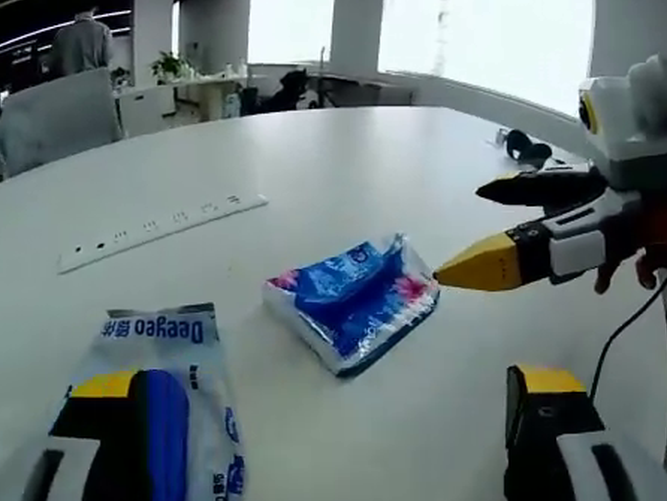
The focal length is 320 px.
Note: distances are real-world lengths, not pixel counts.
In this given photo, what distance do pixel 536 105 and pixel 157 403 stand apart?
7.569 feet

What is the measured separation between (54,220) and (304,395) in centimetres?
45.6

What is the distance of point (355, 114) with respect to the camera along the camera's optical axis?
1.06 meters

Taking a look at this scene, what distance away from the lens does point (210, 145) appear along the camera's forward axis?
0.65 metres

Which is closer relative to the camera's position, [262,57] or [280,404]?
[280,404]

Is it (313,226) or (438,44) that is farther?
(438,44)

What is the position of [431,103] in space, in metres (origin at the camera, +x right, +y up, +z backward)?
(0.766, 1.115, -2.168)

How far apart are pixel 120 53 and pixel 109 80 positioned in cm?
476.1

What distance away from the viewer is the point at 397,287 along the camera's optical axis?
281mm

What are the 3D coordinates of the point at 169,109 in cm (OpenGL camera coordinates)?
(-253.5, 218.5, -410.3)

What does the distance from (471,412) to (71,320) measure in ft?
1.13

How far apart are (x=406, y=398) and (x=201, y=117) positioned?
4.36 meters

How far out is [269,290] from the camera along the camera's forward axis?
0.26 m

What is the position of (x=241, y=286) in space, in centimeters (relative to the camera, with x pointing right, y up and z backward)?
(-8.5, -3.4, -28.4)

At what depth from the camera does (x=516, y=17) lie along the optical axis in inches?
56.35

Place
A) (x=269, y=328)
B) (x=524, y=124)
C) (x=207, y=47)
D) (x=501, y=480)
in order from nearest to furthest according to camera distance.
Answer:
1. (x=501, y=480)
2. (x=269, y=328)
3. (x=524, y=124)
4. (x=207, y=47)

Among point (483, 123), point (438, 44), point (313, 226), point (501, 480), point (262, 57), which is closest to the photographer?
point (501, 480)

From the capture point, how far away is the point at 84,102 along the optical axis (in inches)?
29.52

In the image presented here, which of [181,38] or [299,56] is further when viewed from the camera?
[181,38]

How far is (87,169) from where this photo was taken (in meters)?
0.52

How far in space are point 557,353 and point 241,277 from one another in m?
0.32

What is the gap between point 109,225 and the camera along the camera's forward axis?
1.145 ft

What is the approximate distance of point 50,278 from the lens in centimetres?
24.7
